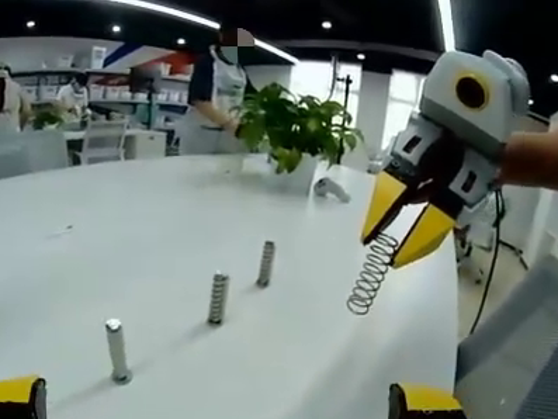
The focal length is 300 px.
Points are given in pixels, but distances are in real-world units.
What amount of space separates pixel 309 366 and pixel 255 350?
5.2 centimetres

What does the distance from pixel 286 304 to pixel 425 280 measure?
0.279 m

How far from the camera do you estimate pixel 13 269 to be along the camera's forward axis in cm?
26.5

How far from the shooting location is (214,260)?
401mm

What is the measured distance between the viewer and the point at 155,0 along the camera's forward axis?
11.333 feet

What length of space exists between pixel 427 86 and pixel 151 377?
12.31 inches

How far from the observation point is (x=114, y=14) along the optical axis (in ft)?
11.961

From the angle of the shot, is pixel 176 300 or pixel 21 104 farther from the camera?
pixel 21 104

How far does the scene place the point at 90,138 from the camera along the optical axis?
246.3cm

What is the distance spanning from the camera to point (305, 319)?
1.009 feet

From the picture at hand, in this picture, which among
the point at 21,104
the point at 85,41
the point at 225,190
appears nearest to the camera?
the point at 225,190

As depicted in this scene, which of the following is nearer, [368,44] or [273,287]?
[273,287]

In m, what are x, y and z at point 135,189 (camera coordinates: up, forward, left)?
(0.060, 0.703, 0.366)

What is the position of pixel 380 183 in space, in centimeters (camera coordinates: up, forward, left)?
(1.7, 17.8, -6.3)

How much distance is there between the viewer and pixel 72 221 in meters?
0.441

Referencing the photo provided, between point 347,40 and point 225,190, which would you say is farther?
point 347,40

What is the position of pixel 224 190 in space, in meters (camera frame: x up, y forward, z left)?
(0.053, 0.801, 0.148)

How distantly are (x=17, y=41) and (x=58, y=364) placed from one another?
526.3 cm

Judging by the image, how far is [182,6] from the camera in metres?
3.817

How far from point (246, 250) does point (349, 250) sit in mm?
195

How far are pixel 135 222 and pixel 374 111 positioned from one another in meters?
5.264

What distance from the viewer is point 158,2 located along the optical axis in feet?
11.539

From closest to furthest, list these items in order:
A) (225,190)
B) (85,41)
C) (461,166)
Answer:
(461,166)
(225,190)
(85,41)
